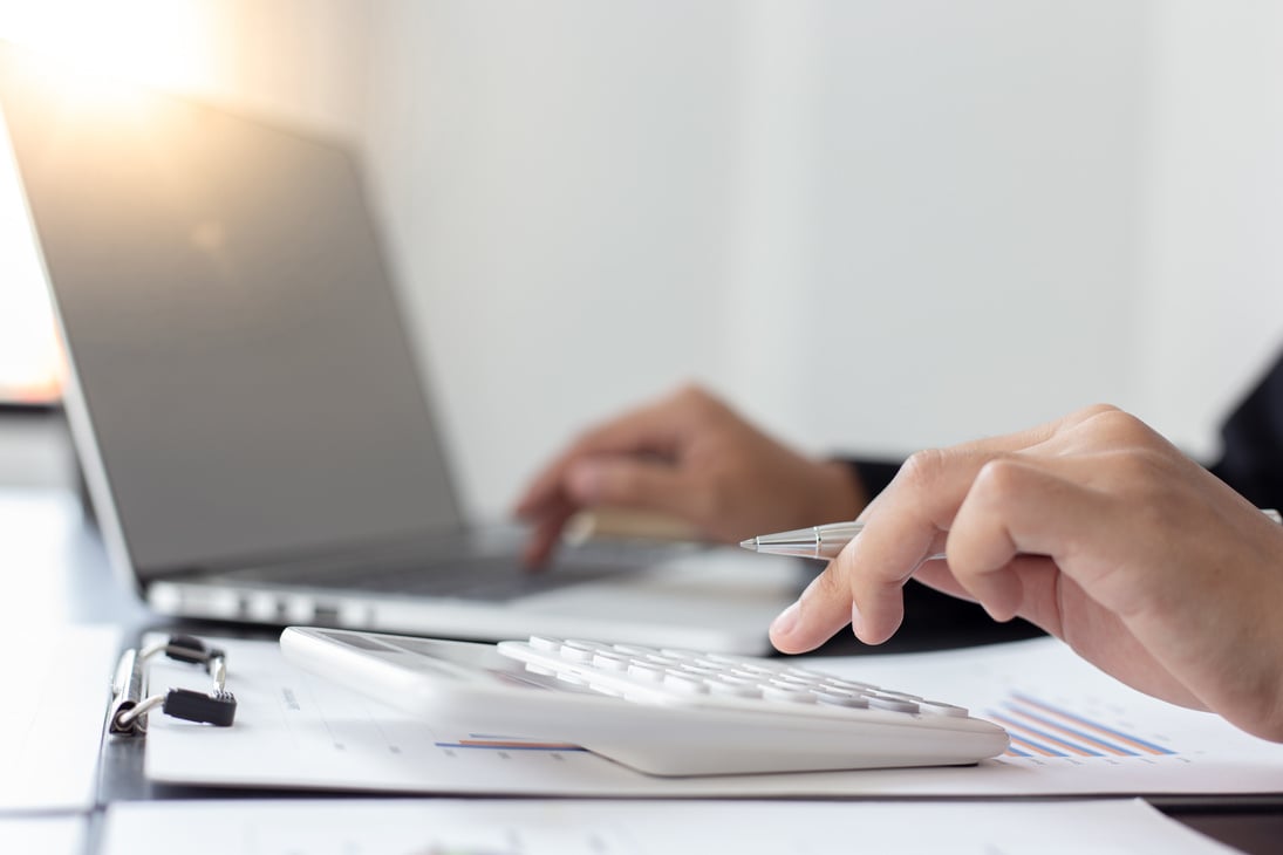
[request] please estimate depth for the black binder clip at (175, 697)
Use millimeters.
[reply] The black binder clip at (175, 697) sits about 394 millimeters away.
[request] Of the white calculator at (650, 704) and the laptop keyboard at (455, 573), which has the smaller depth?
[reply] The white calculator, by the look of it.
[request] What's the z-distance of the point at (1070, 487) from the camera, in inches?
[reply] Close to 15.5 inches.
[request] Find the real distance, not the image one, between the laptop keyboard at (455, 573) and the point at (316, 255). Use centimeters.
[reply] About 17.4 centimeters apart.
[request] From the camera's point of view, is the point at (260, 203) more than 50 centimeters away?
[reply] Yes.
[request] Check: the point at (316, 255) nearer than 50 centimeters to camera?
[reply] No.
